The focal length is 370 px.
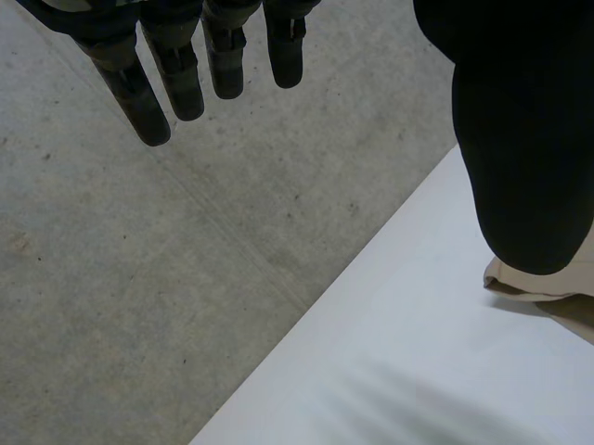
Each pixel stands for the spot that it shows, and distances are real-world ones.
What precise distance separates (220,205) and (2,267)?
336mm

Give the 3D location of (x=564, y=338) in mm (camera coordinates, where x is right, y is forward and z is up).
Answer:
(190, 257, -81)

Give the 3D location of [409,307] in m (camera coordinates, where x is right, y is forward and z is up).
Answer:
(0.133, 0.432, -0.097)

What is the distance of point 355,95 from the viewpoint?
2.521 ft

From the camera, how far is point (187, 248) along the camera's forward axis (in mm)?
625

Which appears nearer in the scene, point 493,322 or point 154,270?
point 493,322

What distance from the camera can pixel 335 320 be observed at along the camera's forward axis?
55.4 cm

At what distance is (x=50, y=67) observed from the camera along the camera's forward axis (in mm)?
584

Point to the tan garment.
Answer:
(543, 287)

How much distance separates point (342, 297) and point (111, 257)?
0.383 m

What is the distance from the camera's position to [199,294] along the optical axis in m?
0.624

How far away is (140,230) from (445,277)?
18.61 inches

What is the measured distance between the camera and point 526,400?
242mm

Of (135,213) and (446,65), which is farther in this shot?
(446,65)

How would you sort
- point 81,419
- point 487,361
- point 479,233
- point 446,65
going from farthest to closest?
point 446,65 → point 81,419 → point 479,233 → point 487,361

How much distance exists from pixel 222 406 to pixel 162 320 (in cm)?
17.7

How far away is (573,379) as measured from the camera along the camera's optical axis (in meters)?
0.231

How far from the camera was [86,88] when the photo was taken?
599 mm
